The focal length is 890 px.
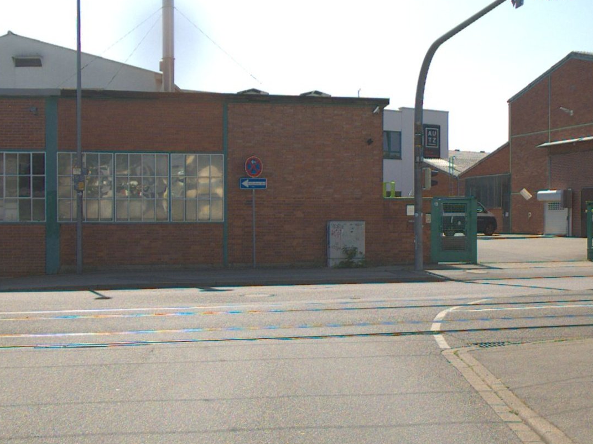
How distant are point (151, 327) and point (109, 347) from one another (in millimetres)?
1788

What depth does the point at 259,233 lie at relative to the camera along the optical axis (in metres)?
27.5

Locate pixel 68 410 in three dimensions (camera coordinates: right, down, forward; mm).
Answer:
(-1683, 1327, 6670)

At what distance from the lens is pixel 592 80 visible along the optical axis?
4276 cm

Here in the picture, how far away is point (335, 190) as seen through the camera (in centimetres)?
2797

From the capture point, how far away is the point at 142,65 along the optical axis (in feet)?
138

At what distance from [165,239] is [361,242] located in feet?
19.7

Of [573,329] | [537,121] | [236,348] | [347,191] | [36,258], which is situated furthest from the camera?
[537,121]

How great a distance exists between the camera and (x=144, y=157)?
26.8 metres

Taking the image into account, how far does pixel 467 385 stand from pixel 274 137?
20.3 metres

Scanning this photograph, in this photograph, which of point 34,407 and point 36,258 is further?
point 36,258

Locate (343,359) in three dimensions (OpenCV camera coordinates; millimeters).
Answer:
(479, 1340, 9105)

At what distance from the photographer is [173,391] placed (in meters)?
7.34

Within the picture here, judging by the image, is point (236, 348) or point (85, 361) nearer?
point (85, 361)

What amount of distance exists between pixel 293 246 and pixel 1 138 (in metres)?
9.11

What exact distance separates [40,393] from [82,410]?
0.80 m

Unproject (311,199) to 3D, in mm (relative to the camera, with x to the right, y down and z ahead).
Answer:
(485, -672, 27817)

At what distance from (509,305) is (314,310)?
3.19m

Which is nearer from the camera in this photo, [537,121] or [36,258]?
[36,258]

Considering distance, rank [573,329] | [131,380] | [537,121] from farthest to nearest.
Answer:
[537,121]
[573,329]
[131,380]

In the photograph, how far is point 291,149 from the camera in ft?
90.8

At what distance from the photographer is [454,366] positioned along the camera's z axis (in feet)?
28.5

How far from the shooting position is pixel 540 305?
14276mm
